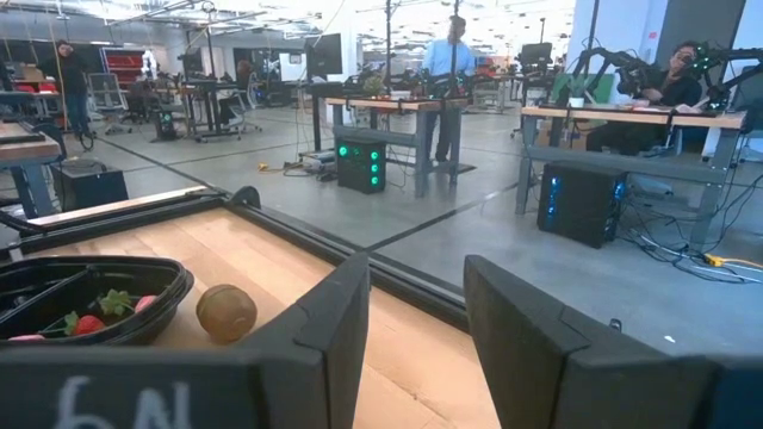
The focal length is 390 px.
Question: Could you work out how far sideways the hand has to go to line up with the fruit at 227,309, in cm? Use signs: + is left.
Answer: 16.3

Question: What's the remaining forward stroke to the fruit at 227,309, in cm?
Answer: 22.7

Question: in the cam frame, jaws up or down toward the fruit at 227,309
Answer: down

